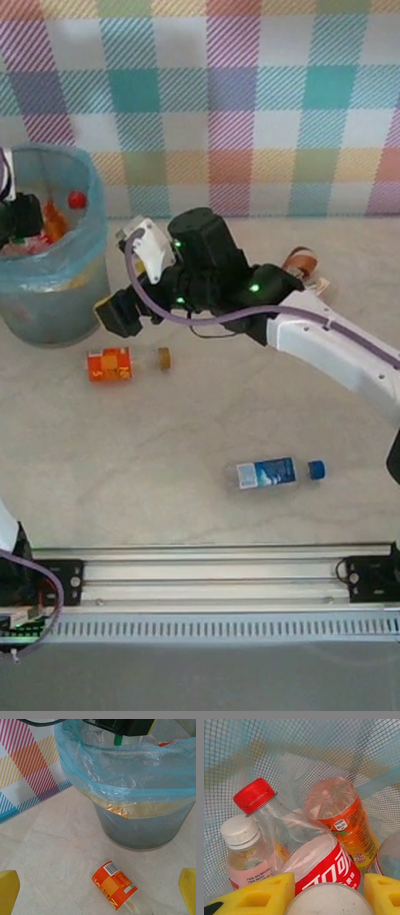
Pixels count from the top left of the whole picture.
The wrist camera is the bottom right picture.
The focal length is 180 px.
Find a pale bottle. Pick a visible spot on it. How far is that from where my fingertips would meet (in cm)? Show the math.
Where the fingertips would meet: at (329, 882), depth ≈ 9.3 cm
Pale bottle: at (329, 909), depth ≈ 7.1 cm
Ahead = object depth − fingertip depth = 7.1 − 9.3 = -2.2 cm
Right of the fingertips ≈ 0.0 cm
Down from the fingertips ≈ 0.3 cm
Total distance = √(ahead² + right² + down²) = √((-2.2)² + 0.0² + 0.3²) = 2.2 cm
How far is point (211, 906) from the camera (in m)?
0.060
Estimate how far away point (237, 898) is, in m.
0.065
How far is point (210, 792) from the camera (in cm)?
16.8
